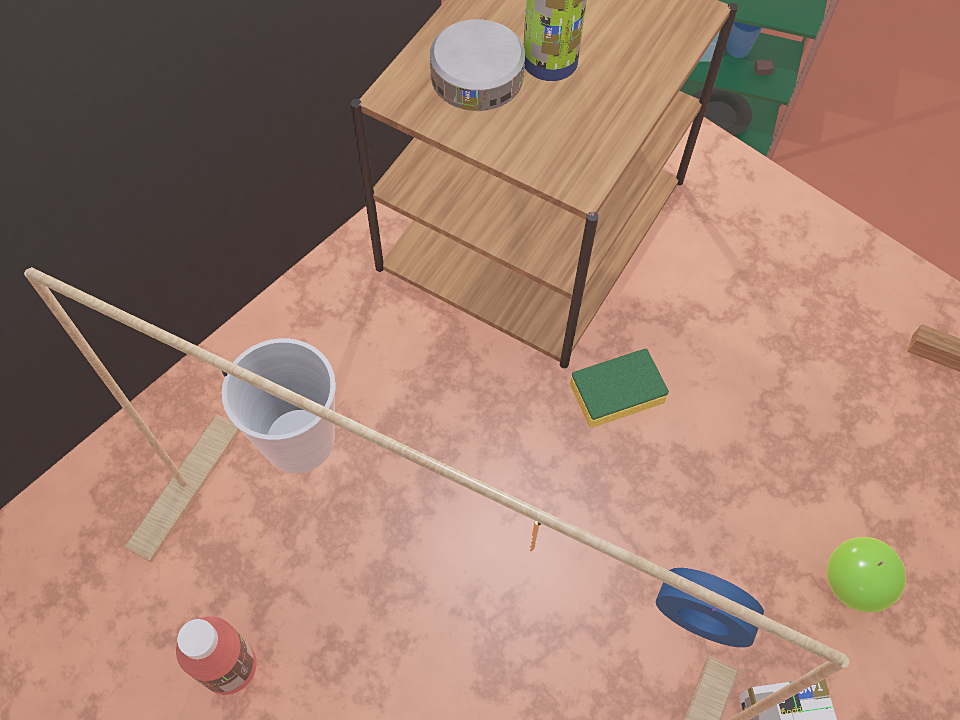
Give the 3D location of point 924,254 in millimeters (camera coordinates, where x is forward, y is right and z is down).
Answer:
(2108, 966, -229)

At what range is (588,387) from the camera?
101.5cm

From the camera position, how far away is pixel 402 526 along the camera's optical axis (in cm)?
97.1

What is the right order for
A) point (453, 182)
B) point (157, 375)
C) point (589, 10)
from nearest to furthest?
point (589, 10)
point (453, 182)
point (157, 375)

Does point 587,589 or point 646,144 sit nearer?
point 587,589

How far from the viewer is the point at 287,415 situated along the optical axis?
0.693 m

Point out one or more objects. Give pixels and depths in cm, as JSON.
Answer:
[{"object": "bottle", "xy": [215, 655], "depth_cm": 80.9}, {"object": "cup", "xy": [279, 415], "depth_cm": 69.1}]

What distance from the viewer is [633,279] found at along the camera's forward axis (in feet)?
3.645

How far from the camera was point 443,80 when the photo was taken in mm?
850

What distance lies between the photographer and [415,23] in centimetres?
145.8

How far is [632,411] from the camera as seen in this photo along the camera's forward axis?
1.022 metres

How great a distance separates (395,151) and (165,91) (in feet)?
1.781

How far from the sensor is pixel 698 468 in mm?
1004

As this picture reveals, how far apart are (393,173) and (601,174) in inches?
10.05

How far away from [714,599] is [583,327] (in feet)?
1.841

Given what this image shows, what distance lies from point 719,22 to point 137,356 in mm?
954

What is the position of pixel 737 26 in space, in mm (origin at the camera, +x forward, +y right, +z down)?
(2099, 557, -722)

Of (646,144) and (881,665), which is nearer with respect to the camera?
(881,665)
